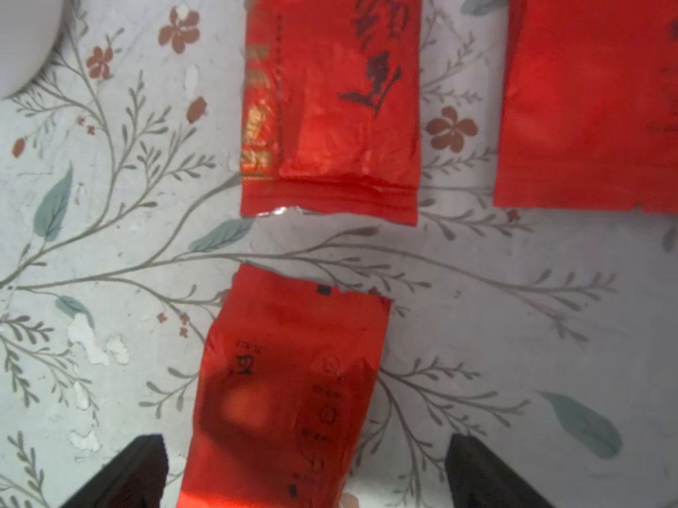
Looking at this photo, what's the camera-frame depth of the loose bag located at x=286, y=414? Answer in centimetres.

10.1 centimeters

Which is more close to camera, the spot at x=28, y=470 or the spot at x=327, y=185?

the spot at x=327, y=185

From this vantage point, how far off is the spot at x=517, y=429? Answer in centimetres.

11.1 centimeters

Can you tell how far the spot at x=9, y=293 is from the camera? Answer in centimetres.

13.1 centimeters

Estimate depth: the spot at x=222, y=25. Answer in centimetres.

12.3 centimeters

